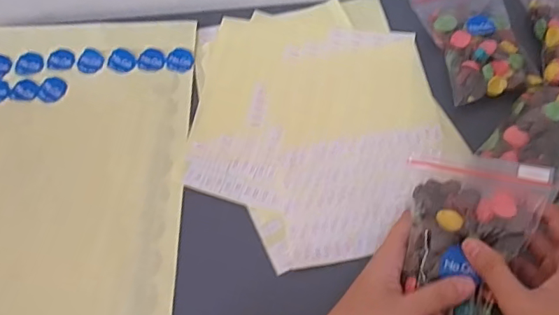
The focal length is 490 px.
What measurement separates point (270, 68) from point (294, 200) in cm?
14.3

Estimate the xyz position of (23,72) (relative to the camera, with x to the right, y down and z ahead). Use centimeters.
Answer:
(-26.3, -9.0, 54.9)

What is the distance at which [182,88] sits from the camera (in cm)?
51.3

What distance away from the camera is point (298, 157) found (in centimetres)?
46.1

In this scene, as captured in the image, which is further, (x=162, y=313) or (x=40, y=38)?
(x=40, y=38)

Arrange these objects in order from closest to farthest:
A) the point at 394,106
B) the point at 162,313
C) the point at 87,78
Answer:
the point at 162,313
the point at 394,106
the point at 87,78

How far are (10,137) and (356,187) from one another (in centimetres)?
33.4

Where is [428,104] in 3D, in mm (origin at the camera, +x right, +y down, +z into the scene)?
(148, -52, 468)

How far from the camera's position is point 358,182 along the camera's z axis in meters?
0.444

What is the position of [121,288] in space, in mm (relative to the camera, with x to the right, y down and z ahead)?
(-130, 110, 440)

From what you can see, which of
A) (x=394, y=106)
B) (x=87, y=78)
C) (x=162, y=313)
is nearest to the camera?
(x=162, y=313)

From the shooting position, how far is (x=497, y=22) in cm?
46.5

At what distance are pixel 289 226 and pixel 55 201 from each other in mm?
207

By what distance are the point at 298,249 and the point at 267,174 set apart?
3.03 inches

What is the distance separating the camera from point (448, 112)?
1.509 feet

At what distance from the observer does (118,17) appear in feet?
1.852

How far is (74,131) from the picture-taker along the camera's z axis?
49.7cm

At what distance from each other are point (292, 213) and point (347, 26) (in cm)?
21.4

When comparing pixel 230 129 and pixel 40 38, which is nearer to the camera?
pixel 230 129

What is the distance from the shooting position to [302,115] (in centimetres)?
47.3

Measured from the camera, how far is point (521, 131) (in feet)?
1.325

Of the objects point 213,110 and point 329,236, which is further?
point 213,110

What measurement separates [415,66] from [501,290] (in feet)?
0.874
